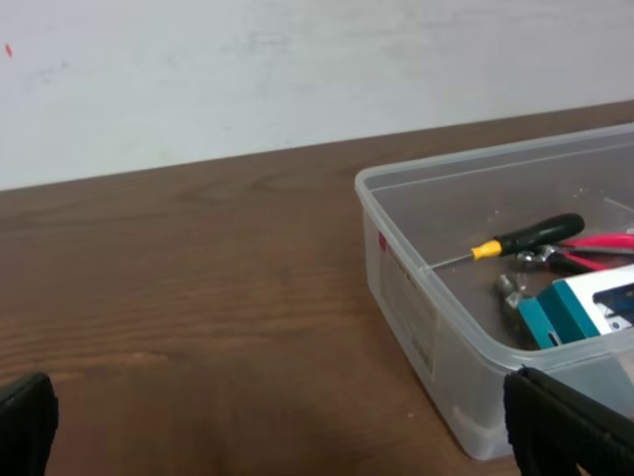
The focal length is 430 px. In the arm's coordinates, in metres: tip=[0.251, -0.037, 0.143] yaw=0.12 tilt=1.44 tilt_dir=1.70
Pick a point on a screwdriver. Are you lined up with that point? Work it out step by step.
Screwdriver: at (563, 225)
Spot straight below the gripper: below the image
Error right in the image ≈ 0.216 m
Error up in the image ≈ 0.243 m
Image right, in the arm's axes = (cos(yaw), sin(yaw)) = (cos(0.12), sin(0.12)) = (0.993, 0.120)
Image up, in the arm's axes = (-sin(yaw), cos(yaw)) = (-0.120, 0.993)
Move = error right × image right + error up × image up = 0.216 × (0.993, 0.120) + 0.243 × (-0.120, 0.993) = (0.185, 0.267) m
Goal = tip + move = (0.251, -0.037) + (0.185, 0.267) = (0.436, 0.230) m
Distance to move = √(0.185² + 0.267²) = 0.325 m
Lined up (within 0.02 m)? 0.325 ≥ 0.02, so no
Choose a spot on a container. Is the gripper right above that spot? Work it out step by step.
Container: at (628, 173)
Spot straight below the gripper: below the image
Error right in the image ≈ 0.292 m
Error up in the image ≈ 0.290 m
Image right, in the arm's axes = (cos(yaw), sin(yaw)) = (cos(0.12), sin(0.12)) = (0.993, 0.120)
Image up, in the arm's axes = (-sin(yaw), cos(yaw)) = (-0.120, 0.993)
Move = error right × image right + error up × image up = 0.292 × (0.993, 0.120) + 0.290 × (-0.120, 0.993) = (0.255, 0.323) m
Goal = tip + move = (0.251, -0.037) + (0.255, 0.323) = (0.506, 0.286) m
Distance to move = √(0.255² + 0.323²) = 0.412 m
Lined up (within 0.02 m)? 0.412 ≥ 0.02, so no
